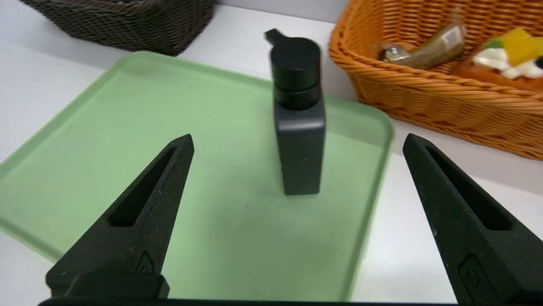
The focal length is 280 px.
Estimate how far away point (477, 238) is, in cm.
7.3
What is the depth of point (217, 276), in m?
0.23
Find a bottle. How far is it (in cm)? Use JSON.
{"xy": [295, 53], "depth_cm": 16.3}
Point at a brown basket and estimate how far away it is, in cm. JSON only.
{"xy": [485, 113], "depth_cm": 22.8}
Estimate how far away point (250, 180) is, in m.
0.28
